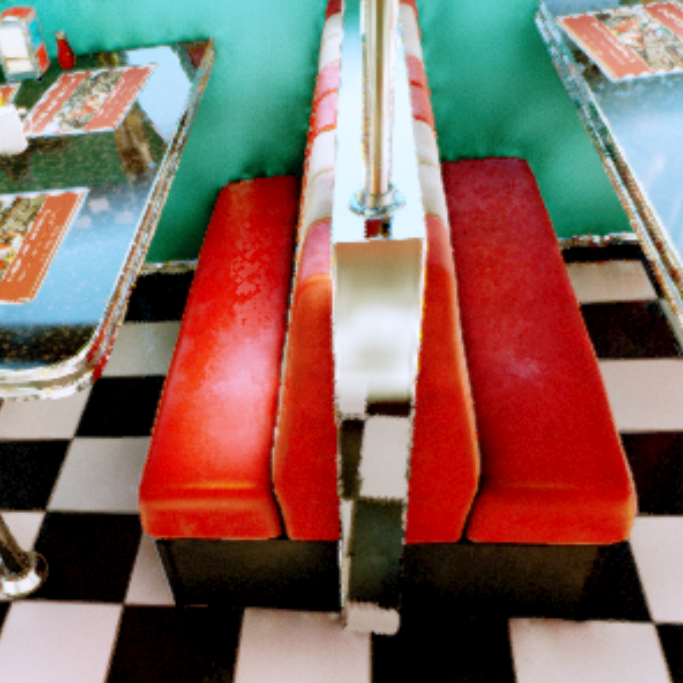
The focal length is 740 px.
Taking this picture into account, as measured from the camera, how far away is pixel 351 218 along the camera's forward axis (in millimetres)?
1225

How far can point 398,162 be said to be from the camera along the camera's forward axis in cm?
137

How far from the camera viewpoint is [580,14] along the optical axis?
2436mm

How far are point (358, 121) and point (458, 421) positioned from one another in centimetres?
59

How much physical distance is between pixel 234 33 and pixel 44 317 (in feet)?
5.12

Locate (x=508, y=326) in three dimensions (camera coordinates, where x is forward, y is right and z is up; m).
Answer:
(2.04, 0.41, 0.01)

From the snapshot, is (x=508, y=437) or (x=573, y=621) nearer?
(x=508, y=437)

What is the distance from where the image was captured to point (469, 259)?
7.58ft

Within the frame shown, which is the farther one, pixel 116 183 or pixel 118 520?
pixel 118 520

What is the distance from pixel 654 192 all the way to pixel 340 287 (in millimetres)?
721

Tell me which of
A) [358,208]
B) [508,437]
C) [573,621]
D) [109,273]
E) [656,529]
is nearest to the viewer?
[358,208]

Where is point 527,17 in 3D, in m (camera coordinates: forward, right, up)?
(2.63, 0.53, 0.94)

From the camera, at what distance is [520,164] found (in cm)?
277

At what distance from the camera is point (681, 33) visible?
2.25 meters

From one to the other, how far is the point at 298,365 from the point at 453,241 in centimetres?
116

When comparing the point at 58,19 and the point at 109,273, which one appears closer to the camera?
the point at 109,273

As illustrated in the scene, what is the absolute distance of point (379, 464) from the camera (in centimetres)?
145

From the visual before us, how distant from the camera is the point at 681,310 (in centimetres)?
137

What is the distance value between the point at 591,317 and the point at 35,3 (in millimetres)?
2153

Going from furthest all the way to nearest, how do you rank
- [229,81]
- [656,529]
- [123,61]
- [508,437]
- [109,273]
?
[229,81] → [123,61] → [656,529] → [508,437] → [109,273]

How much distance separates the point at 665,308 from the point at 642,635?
1.37 metres

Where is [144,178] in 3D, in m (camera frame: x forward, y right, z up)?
(1.82, -0.48, 0.38)

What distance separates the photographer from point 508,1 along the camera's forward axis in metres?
2.61
